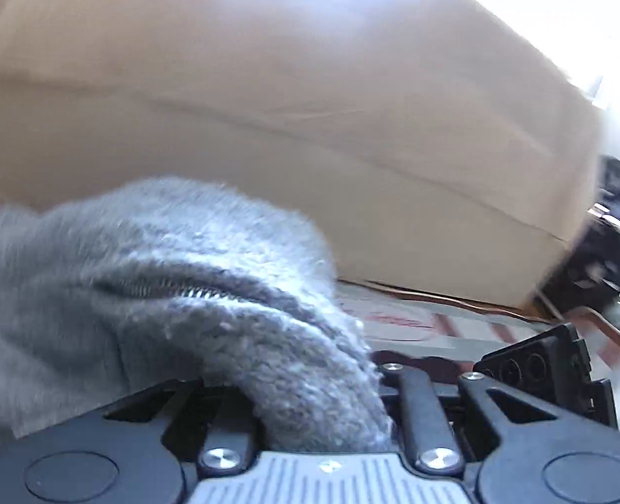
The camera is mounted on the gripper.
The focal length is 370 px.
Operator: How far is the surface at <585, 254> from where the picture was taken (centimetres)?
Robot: Approximately 91.5 cm.
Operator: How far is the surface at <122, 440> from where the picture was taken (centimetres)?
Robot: Approximately 6.6 cm.
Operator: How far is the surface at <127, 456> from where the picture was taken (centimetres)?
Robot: Approximately 6.1 cm.
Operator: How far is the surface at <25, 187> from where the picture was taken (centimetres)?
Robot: Approximately 43.3 cm.
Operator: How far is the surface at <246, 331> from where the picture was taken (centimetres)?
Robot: Approximately 8.7 cm.
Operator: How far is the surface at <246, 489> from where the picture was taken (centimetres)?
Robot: Approximately 5.8 cm.
